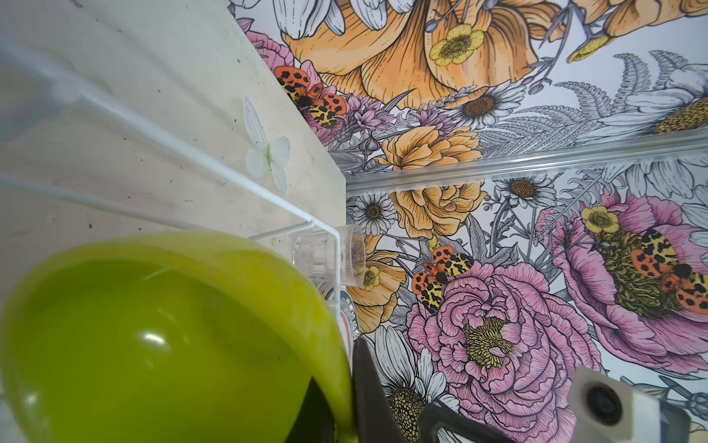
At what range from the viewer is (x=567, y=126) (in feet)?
1.611

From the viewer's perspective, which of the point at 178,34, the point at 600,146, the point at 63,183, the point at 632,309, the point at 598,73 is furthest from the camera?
the point at 600,146

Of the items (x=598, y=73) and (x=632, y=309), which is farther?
(x=632, y=309)

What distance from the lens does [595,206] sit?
1.775 feet

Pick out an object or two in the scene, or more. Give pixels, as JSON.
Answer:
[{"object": "lime-green bowl", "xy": [153, 346]}]

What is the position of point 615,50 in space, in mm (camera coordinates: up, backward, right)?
(210, -343, 374)

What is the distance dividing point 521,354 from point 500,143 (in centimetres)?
42.0

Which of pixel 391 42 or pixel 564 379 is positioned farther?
pixel 564 379

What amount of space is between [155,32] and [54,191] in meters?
0.131

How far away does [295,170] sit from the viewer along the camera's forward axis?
38.3 cm

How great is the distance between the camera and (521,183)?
0.598m

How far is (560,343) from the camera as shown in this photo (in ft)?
1.644

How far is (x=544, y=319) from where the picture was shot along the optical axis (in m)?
0.518

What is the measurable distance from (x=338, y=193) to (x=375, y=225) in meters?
0.162

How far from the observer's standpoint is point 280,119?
13.88 inches

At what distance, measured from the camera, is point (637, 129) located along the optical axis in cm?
50.2

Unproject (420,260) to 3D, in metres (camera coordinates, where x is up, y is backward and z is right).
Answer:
(-0.109, -0.623, 0.190)

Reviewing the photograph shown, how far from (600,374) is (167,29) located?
38.5cm
